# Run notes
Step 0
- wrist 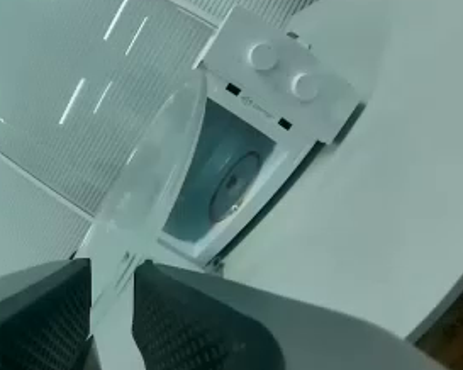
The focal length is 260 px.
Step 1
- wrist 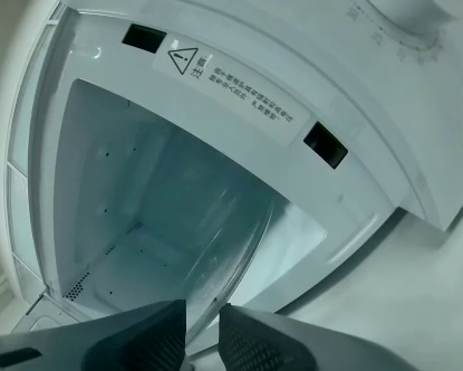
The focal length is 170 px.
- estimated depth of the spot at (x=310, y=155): 0.080 m
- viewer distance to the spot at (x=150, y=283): 0.263 m
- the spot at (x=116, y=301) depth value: 0.190 m
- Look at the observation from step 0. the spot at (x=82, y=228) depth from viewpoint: 1.153 m
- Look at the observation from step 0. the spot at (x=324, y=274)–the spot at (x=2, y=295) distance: 0.334 m
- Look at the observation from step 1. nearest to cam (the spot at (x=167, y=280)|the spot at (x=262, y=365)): the spot at (x=262, y=365)
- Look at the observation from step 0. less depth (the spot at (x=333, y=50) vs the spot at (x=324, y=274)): the spot at (x=324, y=274)
